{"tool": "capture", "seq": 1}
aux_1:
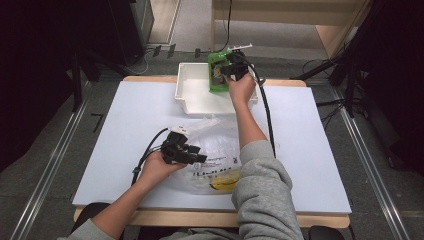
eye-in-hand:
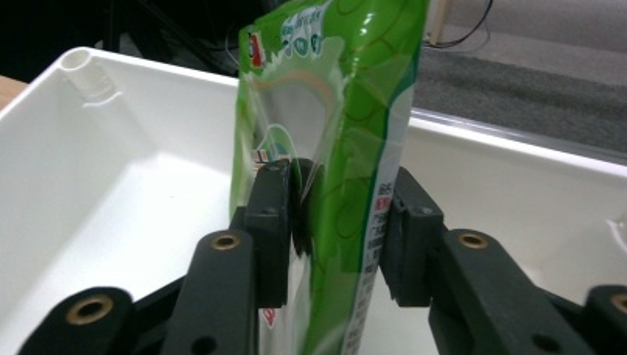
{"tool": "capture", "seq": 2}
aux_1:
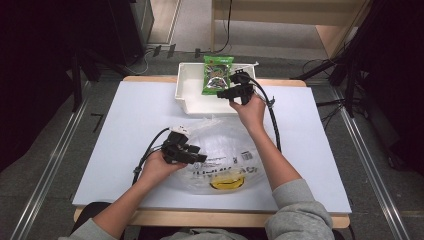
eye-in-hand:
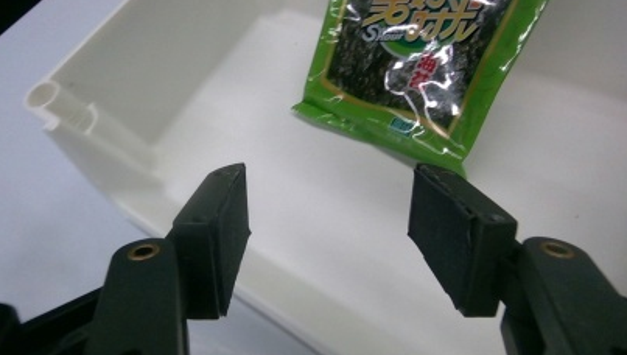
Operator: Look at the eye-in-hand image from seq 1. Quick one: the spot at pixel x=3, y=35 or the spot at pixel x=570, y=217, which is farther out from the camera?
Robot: the spot at pixel x=3, y=35
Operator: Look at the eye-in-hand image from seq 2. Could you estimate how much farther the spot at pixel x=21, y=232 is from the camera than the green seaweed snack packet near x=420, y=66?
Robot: 5.2 centimetres
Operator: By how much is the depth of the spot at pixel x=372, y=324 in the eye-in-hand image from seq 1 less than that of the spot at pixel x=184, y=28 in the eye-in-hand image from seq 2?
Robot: 5.6 centimetres
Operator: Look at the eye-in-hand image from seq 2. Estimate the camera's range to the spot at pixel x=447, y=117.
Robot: 17.7 centimetres
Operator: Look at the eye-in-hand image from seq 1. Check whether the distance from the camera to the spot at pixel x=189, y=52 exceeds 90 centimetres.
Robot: yes
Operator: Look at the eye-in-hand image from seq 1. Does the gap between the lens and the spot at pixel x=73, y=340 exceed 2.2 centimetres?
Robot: yes
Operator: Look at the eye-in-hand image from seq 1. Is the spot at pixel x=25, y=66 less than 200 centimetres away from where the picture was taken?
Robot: yes
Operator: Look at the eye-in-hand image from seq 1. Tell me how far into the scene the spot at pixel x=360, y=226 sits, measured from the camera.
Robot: 7.4 centimetres
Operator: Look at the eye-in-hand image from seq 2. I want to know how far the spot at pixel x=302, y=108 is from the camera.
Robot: 22.7 centimetres
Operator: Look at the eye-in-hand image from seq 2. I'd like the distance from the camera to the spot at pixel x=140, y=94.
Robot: 21.9 centimetres
